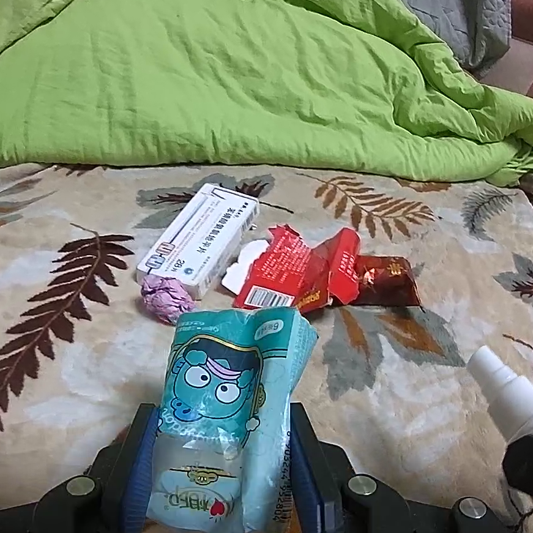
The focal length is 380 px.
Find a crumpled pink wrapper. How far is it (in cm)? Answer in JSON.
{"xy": [166, 298], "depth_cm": 23.1}
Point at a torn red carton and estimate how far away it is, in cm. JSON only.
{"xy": [289, 270], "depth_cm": 27.2}
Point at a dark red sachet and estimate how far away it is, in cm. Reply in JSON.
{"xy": [387, 279], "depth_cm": 24.4}
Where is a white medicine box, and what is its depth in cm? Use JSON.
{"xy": [203, 240], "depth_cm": 27.6}
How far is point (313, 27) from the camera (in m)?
0.480
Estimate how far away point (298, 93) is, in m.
0.464
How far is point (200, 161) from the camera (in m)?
0.437
